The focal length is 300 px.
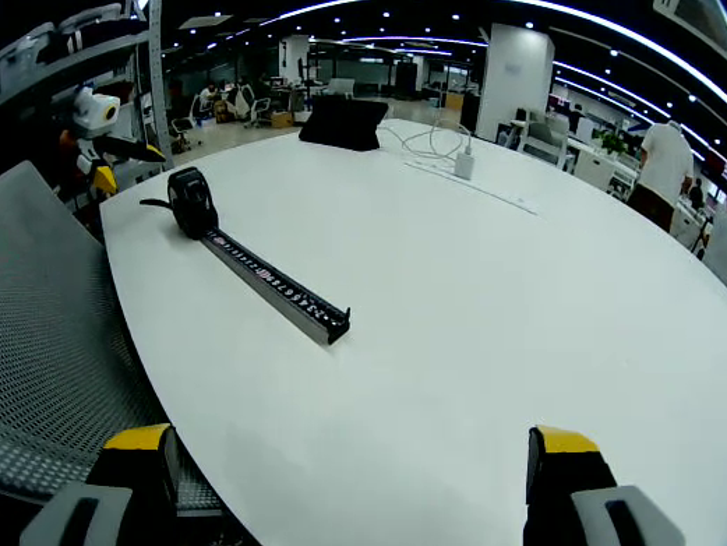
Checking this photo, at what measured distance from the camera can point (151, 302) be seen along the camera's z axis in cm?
24.9

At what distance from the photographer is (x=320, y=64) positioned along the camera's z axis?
4.96 meters

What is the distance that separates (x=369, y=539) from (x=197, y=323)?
0.22 metres

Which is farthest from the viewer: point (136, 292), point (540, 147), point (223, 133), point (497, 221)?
point (223, 133)

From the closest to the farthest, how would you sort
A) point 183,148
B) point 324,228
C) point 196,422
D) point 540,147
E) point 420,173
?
point 196,422 → point 324,228 → point 420,173 → point 540,147 → point 183,148

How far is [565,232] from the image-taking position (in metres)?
0.45

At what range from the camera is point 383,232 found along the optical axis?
374 mm

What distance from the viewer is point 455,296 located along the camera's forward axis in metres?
0.29

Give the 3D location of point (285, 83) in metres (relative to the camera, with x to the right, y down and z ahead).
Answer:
(-1.357, -3.535, 4.537)

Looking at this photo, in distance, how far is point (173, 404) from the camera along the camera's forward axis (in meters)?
0.17

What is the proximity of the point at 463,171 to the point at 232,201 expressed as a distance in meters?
0.45

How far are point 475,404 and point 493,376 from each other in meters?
0.03

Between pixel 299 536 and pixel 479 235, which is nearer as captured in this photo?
pixel 299 536

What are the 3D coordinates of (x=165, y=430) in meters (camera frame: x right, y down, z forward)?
(-0.076, 0.060, 0.083)

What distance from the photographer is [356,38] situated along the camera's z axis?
4846 mm

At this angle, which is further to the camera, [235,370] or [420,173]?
[420,173]

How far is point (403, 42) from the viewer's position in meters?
4.83

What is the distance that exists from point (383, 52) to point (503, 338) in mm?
6755

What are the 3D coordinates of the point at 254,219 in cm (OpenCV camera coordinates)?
(-14.9, -7.5, 38.7)

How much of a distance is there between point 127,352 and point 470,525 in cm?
32.8

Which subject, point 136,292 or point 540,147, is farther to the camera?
point 540,147

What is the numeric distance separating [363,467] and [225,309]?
18.2 centimetres

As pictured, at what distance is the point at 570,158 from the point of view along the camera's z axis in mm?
2365
